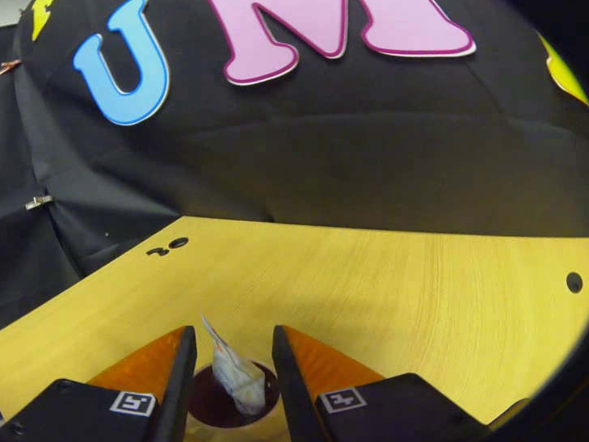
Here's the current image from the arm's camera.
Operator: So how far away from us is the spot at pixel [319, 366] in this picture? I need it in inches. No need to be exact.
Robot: 4
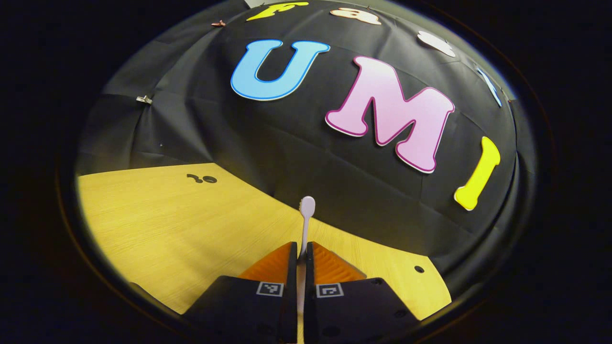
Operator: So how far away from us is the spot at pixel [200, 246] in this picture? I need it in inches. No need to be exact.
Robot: 8
